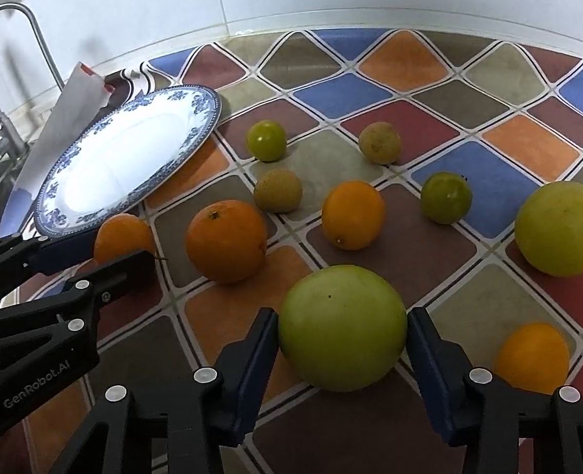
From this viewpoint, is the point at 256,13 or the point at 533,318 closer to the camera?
the point at 533,318

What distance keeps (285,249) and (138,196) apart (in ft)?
0.377

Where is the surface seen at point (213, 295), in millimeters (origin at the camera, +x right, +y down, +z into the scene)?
(-41, 30, 161)

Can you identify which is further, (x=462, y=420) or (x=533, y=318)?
(x=533, y=318)

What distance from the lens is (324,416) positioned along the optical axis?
0.115 metres

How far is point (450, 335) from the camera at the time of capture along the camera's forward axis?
12.3 cm

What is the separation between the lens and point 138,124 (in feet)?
0.994

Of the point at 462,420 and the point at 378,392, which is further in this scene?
the point at 378,392

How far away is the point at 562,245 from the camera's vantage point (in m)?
0.102

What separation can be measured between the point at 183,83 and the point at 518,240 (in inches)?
15.15

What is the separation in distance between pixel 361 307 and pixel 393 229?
0.077 meters

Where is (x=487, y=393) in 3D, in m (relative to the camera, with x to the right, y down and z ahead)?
(0.047, 0.040, 0.061)

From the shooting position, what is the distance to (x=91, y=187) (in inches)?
9.90

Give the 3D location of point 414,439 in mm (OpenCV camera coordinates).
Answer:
(45, 81, 100)

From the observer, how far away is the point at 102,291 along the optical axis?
12.4 centimetres

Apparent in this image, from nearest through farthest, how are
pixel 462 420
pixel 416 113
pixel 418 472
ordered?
pixel 462 420
pixel 418 472
pixel 416 113

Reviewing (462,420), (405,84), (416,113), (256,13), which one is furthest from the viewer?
(256,13)

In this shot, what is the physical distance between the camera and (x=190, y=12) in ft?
0.982

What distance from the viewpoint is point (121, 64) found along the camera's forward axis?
1.192 feet

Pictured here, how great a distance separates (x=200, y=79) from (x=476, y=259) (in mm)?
345

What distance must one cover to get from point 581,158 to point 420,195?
15.3 centimetres

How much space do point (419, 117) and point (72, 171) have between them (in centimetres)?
34.4

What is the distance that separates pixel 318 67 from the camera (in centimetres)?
29.2
